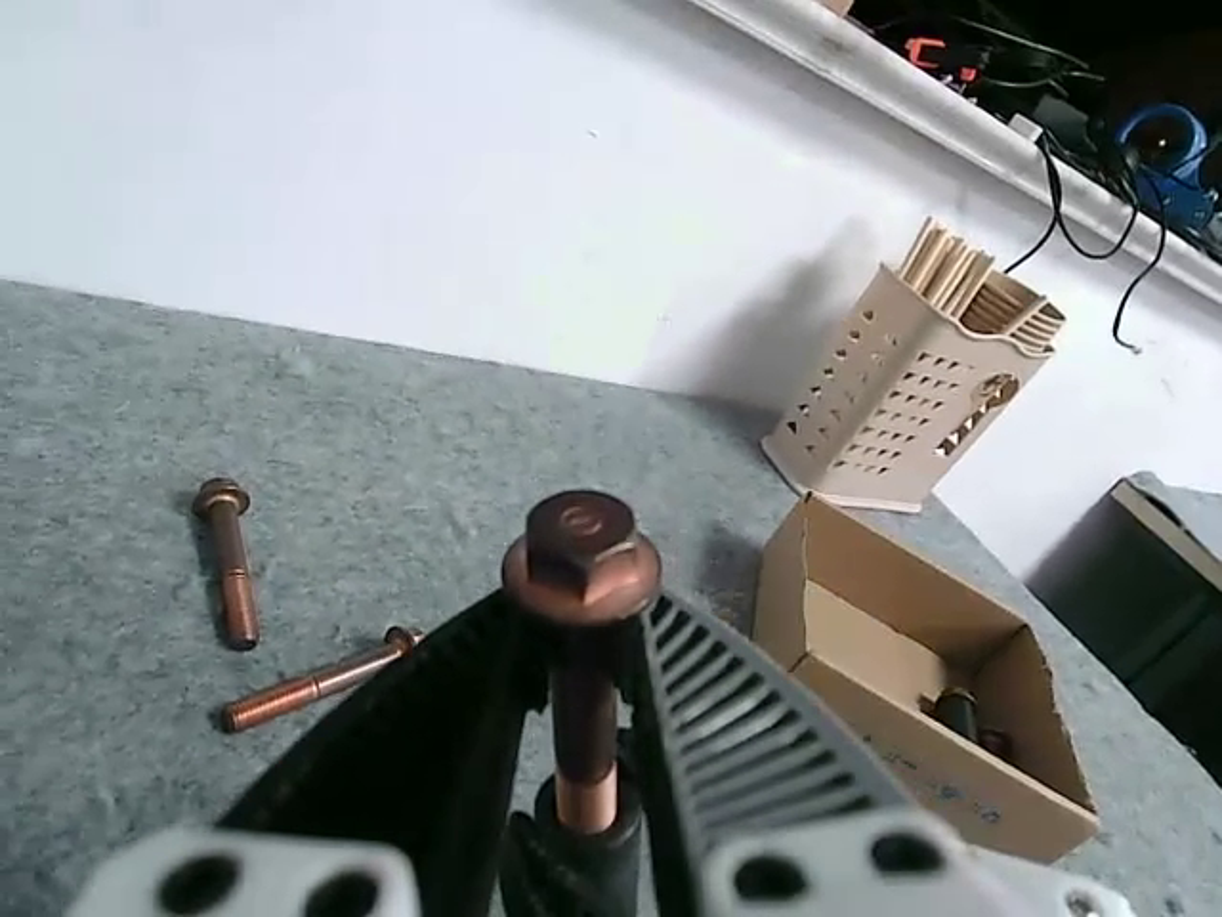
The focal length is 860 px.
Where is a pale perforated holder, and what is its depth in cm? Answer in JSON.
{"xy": [905, 386], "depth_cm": 56.4}
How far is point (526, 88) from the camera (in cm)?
45.2
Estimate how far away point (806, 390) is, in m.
0.625
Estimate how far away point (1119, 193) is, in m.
0.660
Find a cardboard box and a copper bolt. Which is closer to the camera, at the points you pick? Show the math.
Cardboard box: at (875, 629), depth ≈ 51.0 cm
Copper bolt: at (298, 692), depth ≈ 28.9 cm
Depths: 28.9 < 51.0
Closer: copper bolt
